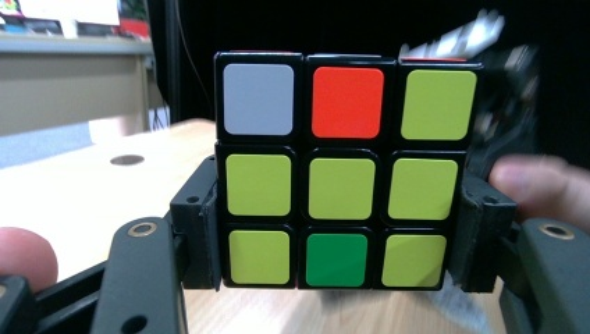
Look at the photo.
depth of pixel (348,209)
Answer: 8.1cm
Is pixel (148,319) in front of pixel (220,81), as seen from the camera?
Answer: yes
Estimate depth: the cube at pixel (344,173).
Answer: 7.8cm
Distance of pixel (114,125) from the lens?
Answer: 168.2cm
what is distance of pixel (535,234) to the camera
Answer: 6.3cm
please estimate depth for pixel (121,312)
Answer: 4.7cm
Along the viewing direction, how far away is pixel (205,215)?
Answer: 7.3cm
